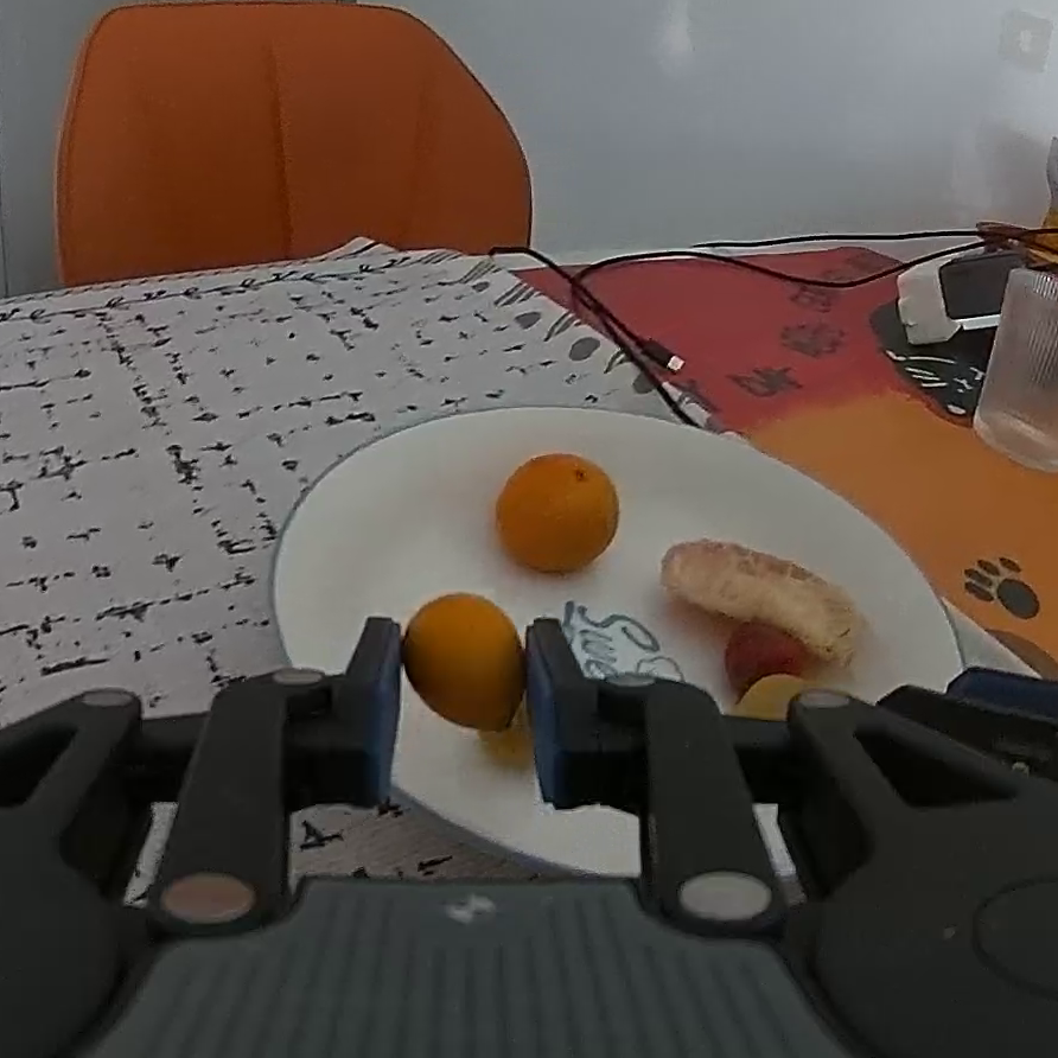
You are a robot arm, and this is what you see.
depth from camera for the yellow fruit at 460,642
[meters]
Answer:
0.134
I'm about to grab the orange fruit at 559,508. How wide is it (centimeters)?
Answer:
4.1
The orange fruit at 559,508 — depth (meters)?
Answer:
0.286
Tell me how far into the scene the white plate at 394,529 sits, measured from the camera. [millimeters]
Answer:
284
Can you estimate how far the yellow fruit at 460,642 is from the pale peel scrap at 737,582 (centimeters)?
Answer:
16.3
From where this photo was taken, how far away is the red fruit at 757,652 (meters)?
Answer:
0.248
